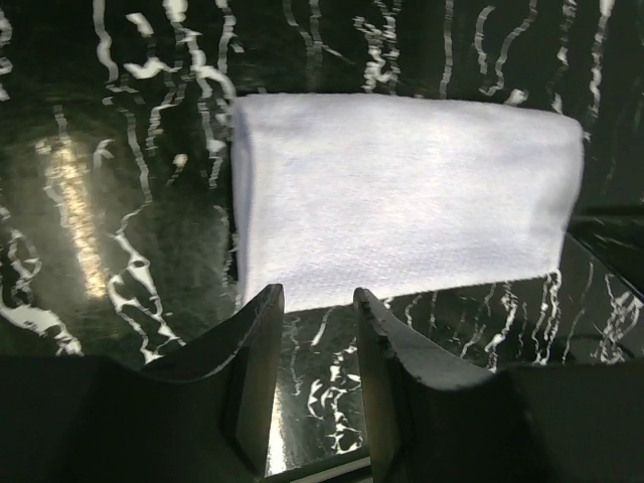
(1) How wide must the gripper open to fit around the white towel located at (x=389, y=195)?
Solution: About 12.7 cm across.
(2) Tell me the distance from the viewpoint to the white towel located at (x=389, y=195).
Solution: About 25.1 cm.
